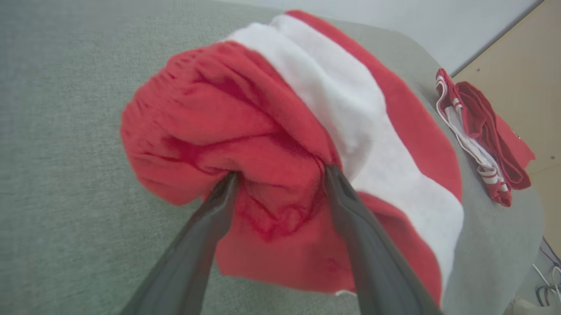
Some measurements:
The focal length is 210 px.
farther-by the surface at 490,134 vs the surface at 158,285 - 21.1 cm
the surface at 123,33 or the surface at 101,233 farther away - the surface at 123,33
lens-to-surface at 97,43 distance - 15.6 cm
the surface at 106,159/the surface at 416,291 closer to camera - the surface at 416,291
spatial distance the surface at 101,233 to the surface at 106,159 - 4.2 cm
